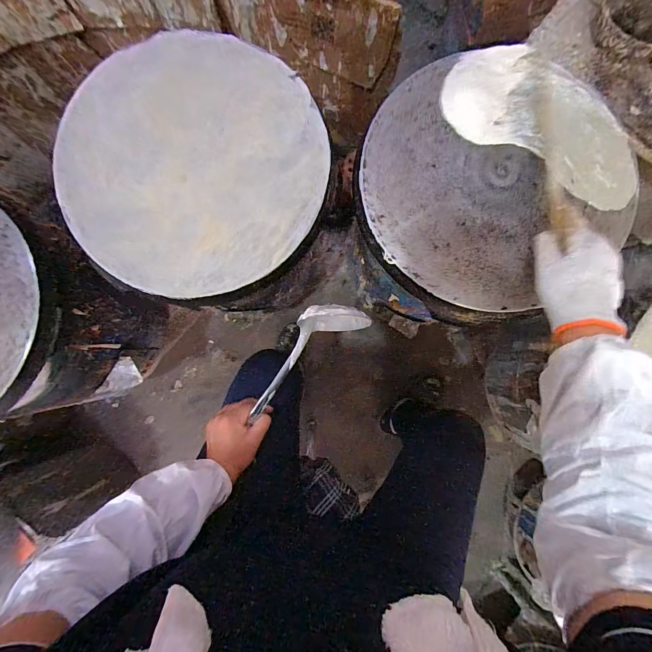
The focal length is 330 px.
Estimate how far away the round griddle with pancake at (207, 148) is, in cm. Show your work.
Endpoints: (52, 164), (330, 164)
True size: about 40.6 cm
Size in pixels = 330 - 52 = 278 px
Depth = focal length * true size / size in pixels = 330 * 40.6 / 278 = 48.2 cm
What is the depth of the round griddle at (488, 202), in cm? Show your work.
Endpoints: (358, 183), (638, 183)
True size: about 40.0 cm
Size in pixels = 638 - 358 = 280 px
Depth = focal length * true size / size in pixels = 330 * 40.0 / 280 = 47.1 cm
